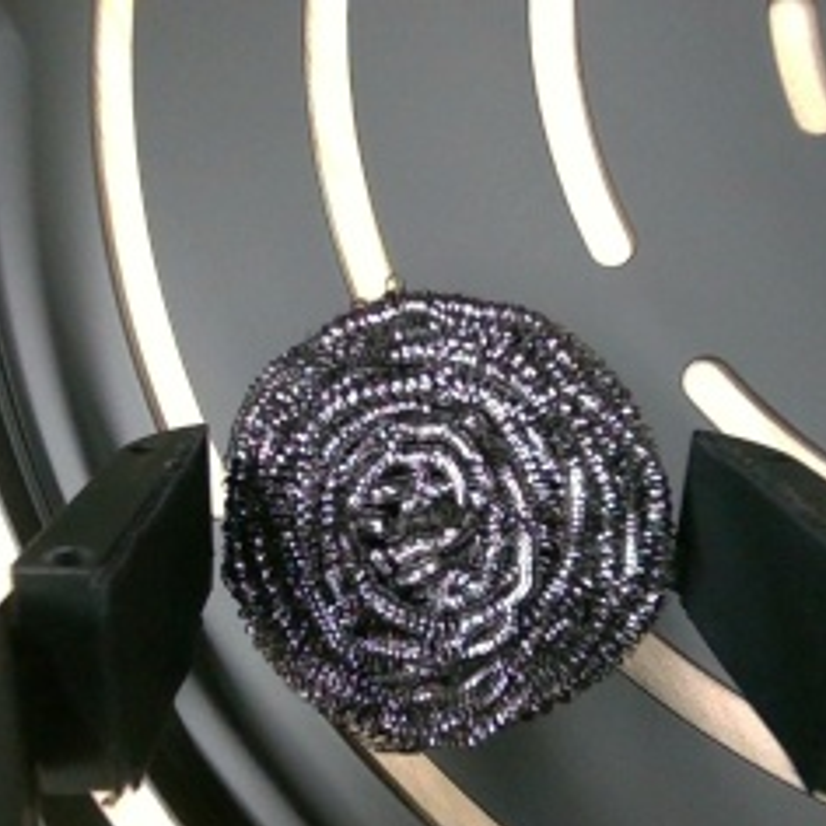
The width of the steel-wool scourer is 5cm.
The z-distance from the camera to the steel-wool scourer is 8cm.
